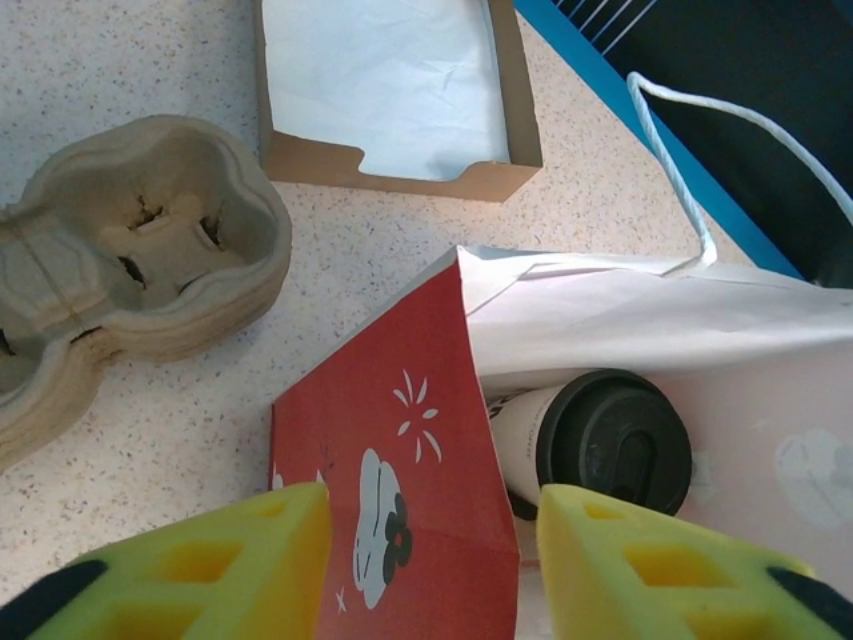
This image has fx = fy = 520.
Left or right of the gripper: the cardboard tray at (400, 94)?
Left
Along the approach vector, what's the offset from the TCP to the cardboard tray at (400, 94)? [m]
0.382 m
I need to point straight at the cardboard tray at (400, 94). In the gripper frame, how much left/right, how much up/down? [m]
0.029 m left and 0.045 m up
